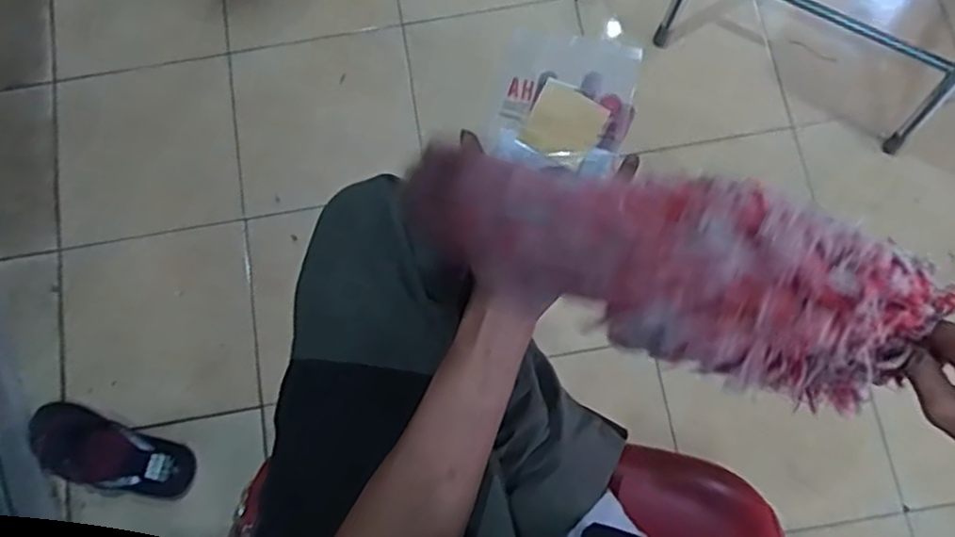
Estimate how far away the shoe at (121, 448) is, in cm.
102.7
